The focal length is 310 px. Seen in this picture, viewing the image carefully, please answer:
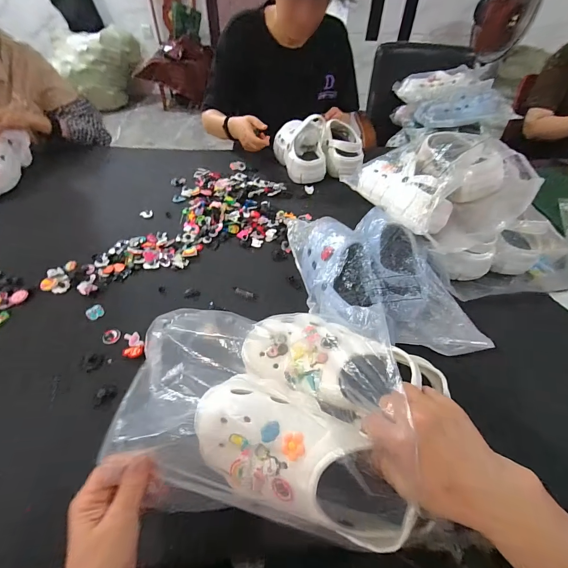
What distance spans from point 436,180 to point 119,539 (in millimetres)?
626

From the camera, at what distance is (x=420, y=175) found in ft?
1.875

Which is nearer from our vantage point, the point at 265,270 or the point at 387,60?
the point at 265,270

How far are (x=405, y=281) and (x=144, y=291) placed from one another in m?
0.458

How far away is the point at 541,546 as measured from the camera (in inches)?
8.46

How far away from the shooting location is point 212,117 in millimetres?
1018

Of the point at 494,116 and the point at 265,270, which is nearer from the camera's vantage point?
the point at 265,270

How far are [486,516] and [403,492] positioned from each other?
0.059m

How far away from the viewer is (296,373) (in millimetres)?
382

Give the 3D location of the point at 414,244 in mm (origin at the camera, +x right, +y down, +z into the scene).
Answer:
(225, -69, 539)

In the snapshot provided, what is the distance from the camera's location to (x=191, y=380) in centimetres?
36.7

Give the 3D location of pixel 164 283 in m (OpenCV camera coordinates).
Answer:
(-0.227, -0.001, 0.601)

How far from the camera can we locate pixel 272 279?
2.006 ft

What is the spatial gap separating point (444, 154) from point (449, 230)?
0.444ft

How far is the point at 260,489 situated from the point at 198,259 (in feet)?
1.464

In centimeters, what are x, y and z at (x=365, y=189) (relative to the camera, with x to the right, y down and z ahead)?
(17.5, -20.1, 66.7)

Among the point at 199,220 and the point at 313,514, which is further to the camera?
the point at 199,220

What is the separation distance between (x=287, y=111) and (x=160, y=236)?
2.407 feet

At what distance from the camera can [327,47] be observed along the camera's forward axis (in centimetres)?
105.3

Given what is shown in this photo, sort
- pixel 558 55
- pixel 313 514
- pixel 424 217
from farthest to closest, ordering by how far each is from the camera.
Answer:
pixel 558 55
pixel 424 217
pixel 313 514

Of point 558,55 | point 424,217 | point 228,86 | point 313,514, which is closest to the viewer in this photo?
point 313,514

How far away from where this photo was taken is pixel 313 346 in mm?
395

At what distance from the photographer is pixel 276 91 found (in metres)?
1.084
